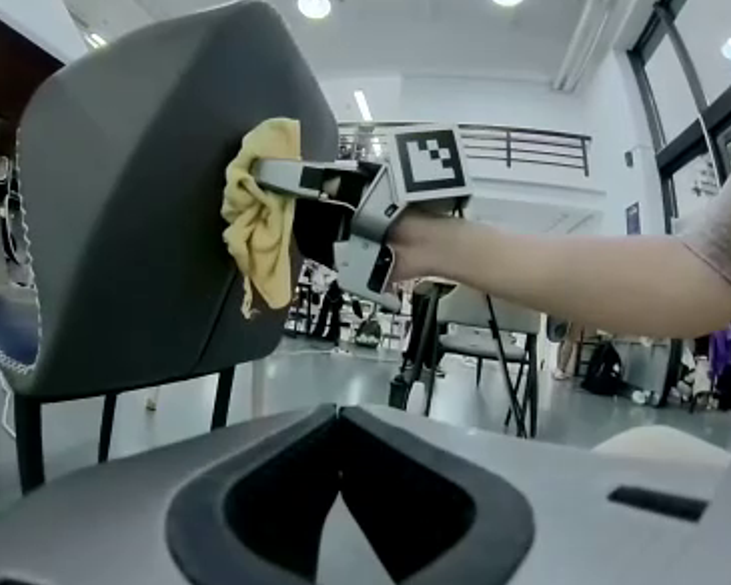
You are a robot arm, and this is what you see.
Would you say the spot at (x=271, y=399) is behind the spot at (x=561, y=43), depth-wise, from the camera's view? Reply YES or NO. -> NO
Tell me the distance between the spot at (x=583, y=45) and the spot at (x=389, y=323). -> about 5.7 meters
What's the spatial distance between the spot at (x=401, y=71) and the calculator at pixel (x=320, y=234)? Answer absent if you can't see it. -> absent
